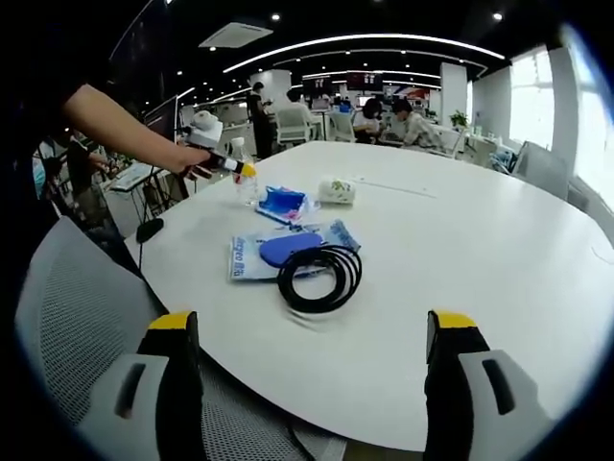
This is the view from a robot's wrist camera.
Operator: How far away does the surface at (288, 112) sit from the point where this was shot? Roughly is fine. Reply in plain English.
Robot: The surface at (288, 112) appears at a camera distance of 254 cm.
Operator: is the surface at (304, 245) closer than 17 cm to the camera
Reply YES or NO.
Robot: NO.
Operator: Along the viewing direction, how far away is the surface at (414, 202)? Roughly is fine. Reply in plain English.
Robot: From where the picture was taken, the surface at (414, 202) is about 48 cm away.
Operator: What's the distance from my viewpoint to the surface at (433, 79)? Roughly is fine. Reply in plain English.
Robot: From the viewpoint of this photo, the surface at (433, 79) is 382 cm away.
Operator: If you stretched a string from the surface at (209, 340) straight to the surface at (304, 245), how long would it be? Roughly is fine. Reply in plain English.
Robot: The estimated distance from the surface at (304, 245) to the surface at (209, 340) is 22 cm.
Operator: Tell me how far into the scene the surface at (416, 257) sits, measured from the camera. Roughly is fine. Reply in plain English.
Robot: The surface at (416, 257) sits 31 cm from the camera.
